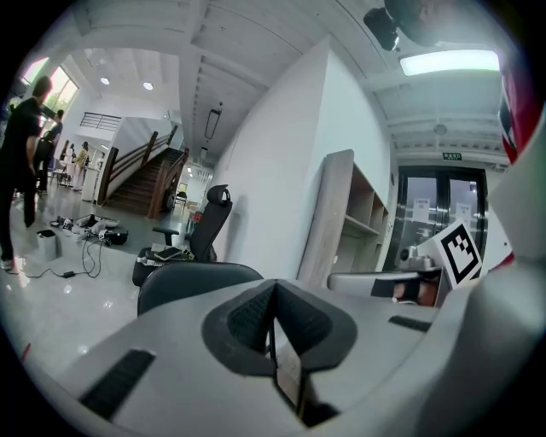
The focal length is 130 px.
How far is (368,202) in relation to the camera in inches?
23.48

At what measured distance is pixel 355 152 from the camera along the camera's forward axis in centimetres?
67.5

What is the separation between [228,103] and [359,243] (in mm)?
2987

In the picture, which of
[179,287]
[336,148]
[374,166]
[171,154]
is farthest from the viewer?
[171,154]

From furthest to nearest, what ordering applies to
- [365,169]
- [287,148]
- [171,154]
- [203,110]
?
[171,154], [203,110], [365,169], [287,148]

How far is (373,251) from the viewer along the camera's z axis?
0.758 meters

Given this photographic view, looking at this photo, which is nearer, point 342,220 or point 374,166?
point 342,220

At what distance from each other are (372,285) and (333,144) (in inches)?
25.21

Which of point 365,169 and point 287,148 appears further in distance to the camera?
point 365,169

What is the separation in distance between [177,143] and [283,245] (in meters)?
7.255

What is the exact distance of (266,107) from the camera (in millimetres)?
1168

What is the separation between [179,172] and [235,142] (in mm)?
3015

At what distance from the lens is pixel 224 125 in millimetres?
2519

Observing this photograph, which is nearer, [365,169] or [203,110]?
[365,169]

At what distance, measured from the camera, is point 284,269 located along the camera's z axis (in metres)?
0.490

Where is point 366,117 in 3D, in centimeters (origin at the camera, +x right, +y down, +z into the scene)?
(78.5, -85.5, 77.9)

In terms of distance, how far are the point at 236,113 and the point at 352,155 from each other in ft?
9.071

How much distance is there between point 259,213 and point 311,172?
0.377 meters

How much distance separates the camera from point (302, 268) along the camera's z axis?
1.653 feet

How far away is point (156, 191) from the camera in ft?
6.939

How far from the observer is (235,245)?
95.6 cm

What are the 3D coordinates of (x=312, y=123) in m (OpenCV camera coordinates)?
(0.179, -0.438, 0.501)

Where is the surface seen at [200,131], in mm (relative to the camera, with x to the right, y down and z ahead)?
(-2019, -2393, 2846)
